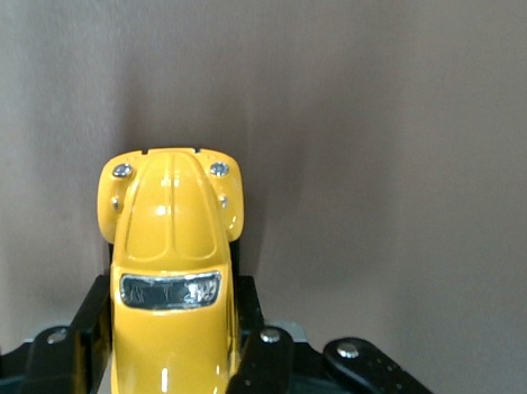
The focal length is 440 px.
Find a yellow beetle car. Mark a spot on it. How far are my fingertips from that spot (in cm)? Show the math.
Where the fingertips would meet: at (173, 298), depth ≈ 16.4 cm
Yellow beetle car: at (169, 201), depth ≈ 12.9 cm
Forward = object depth - fingertip depth = 12.9 - 16.4 = -3.5 cm
Right of the fingertips ≈ 0.1 cm
Down from the fingertips ≈ -4.2 cm
Distance = sqrt(forward^2 + right^2 + down^2) = sqrt((-3.5)^2 + 0.1^2 + (-4.2)^2) = 5.5 cm
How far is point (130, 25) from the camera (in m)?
0.145
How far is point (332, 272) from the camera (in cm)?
16.5
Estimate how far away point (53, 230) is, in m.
0.153
